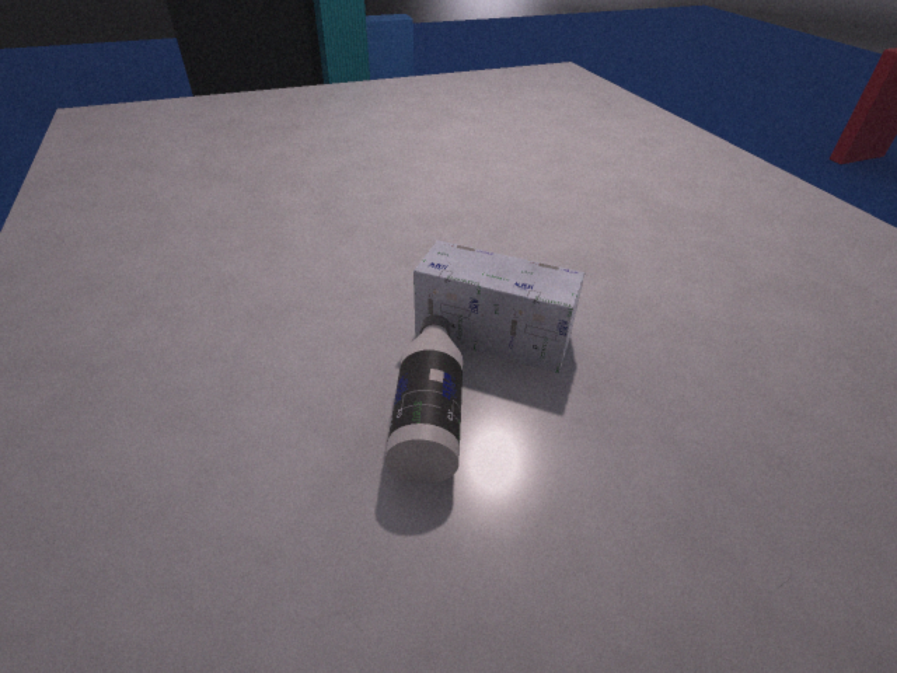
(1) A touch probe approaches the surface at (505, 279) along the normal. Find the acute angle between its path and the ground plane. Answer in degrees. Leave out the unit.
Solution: 90
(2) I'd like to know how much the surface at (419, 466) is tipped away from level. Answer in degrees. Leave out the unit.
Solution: 90
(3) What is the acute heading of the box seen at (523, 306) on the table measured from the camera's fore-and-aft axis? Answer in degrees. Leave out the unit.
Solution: 70
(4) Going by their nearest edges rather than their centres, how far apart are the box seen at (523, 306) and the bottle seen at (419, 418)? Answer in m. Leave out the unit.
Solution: 0.005
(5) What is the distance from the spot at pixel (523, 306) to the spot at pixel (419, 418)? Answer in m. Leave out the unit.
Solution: 0.153
